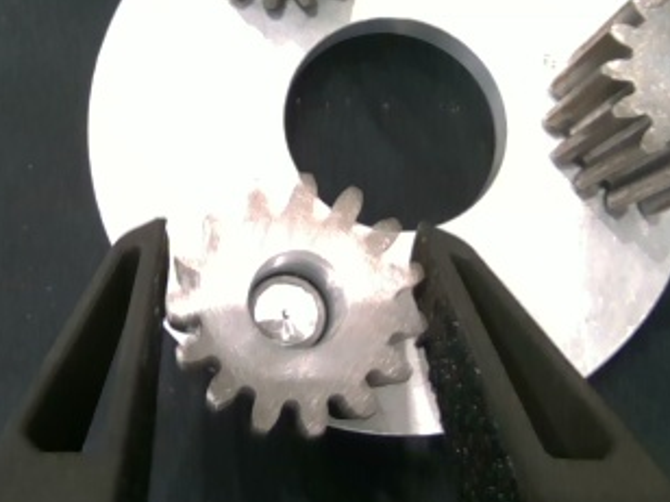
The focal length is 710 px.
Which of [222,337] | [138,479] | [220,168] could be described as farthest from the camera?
[220,168]

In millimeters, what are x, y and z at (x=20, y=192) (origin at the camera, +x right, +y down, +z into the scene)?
(-72, -14, 154)

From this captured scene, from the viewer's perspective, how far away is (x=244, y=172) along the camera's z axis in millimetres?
158

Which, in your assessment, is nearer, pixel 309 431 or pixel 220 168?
pixel 309 431

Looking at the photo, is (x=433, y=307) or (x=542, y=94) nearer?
(x=433, y=307)

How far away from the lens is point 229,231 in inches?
4.31

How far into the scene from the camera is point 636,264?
0.549 feet

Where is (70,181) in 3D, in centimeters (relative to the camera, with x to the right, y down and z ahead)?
(-6.1, -1.6, 15.7)

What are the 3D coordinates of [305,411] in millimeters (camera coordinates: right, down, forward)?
(-5, 25, 108)

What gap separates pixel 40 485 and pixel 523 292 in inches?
4.64

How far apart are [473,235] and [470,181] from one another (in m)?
0.02

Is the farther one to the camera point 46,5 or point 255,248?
point 46,5

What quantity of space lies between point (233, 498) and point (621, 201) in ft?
0.34

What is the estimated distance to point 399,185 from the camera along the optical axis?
0.17 metres

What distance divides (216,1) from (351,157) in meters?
0.05

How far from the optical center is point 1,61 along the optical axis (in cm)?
16.0

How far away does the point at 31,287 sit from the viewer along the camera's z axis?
0.15 metres

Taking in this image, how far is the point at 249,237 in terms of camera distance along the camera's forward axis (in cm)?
11.0

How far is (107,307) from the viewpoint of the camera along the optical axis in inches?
3.76

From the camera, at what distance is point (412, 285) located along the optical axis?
0.12 m

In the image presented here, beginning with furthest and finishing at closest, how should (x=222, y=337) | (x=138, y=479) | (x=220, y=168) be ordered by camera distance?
1. (x=220, y=168)
2. (x=222, y=337)
3. (x=138, y=479)

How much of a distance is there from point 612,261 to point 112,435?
126 mm

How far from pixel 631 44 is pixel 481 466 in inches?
3.68
